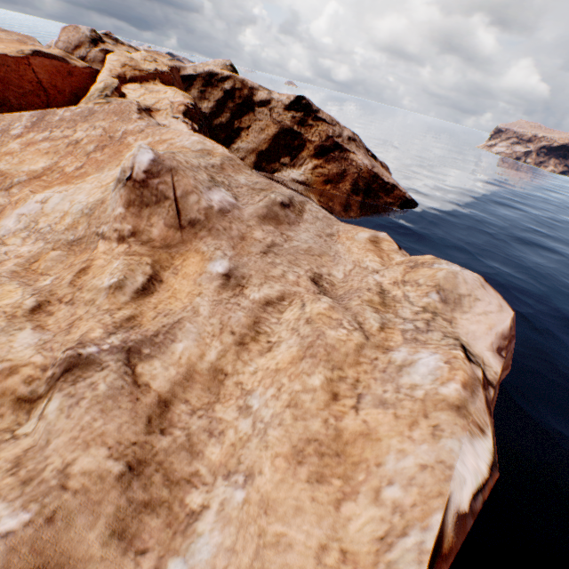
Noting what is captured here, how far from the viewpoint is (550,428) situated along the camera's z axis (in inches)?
599

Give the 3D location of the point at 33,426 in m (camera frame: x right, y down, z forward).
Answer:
(-5.43, 3.07, 6.15)

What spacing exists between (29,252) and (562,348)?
32740 mm

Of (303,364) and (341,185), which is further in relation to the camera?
(341,185)

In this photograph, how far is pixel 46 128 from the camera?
1599 centimetres

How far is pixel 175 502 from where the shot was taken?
5.41 m

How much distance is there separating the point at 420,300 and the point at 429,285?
2.04ft

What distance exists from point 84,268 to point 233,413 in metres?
7.22

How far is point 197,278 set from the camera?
369 inches

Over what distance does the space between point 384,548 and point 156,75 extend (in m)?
40.3

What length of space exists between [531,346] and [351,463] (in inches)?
885

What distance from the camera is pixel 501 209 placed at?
51.9 meters

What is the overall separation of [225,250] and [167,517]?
23.9ft

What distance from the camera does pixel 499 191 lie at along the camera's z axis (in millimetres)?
64562

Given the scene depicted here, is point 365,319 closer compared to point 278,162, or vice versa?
point 365,319

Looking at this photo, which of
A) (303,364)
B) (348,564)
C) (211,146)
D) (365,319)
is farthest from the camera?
(211,146)

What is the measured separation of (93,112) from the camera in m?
16.4

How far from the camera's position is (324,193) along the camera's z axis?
125ft

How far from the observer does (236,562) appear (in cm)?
459

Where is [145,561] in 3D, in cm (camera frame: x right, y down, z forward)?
(-230, 459, 471)

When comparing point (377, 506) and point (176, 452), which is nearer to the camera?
point (377, 506)

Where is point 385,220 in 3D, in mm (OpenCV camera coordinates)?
(12259, -7723, 34562)

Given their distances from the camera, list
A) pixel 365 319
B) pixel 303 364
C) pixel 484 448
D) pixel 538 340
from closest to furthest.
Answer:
1. pixel 484 448
2. pixel 303 364
3. pixel 365 319
4. pixel 538 340
